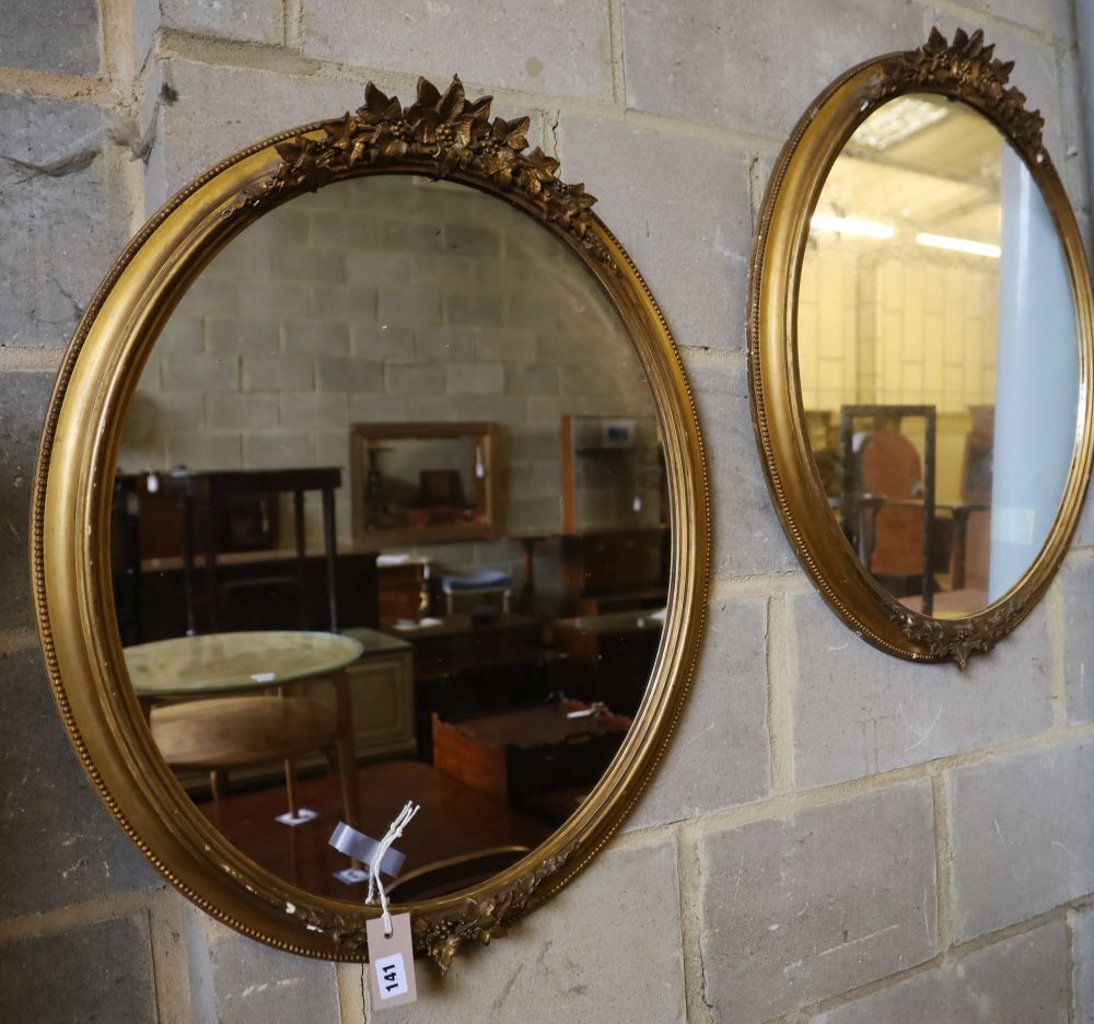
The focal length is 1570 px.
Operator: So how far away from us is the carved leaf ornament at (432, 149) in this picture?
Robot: Its depth is about 143.5 centimeters.
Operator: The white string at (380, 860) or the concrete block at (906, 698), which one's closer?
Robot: The white string is in front.
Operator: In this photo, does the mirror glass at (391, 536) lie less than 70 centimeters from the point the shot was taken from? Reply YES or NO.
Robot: NO
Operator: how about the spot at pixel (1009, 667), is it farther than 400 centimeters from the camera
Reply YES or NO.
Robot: NO
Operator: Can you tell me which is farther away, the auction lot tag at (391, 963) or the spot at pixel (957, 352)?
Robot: The spot at pixel (957, 352) is further.
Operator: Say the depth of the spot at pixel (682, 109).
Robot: I'd say 163.1 centimeters.
